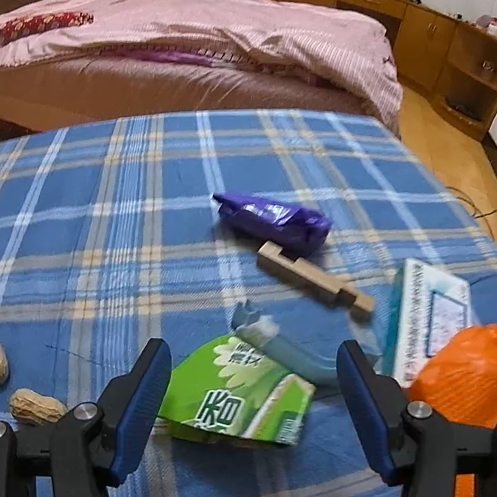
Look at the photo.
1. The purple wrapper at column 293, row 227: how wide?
1.0 inches
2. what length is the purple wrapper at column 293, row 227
3.0 inches
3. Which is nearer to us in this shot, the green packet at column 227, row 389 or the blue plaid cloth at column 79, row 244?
the green packet
